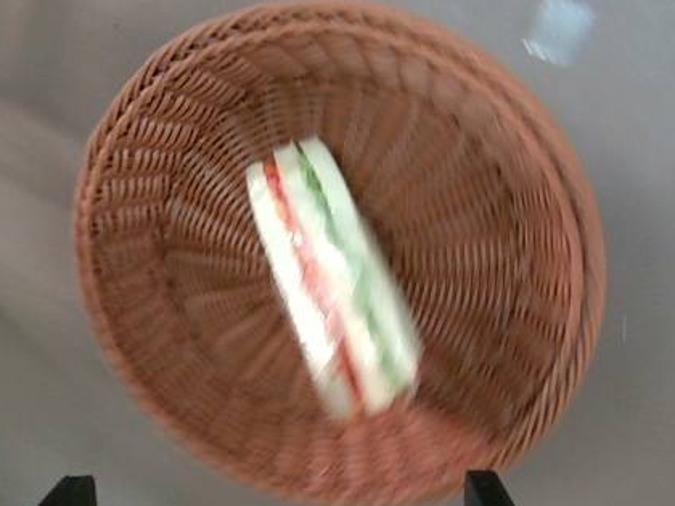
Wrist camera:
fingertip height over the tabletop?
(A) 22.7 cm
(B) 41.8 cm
(A)
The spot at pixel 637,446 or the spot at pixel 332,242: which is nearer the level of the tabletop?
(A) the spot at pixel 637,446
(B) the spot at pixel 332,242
(A)
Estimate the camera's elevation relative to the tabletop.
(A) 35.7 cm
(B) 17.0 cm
(A)
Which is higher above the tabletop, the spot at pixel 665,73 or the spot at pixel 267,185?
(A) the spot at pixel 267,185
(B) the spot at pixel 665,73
(A)
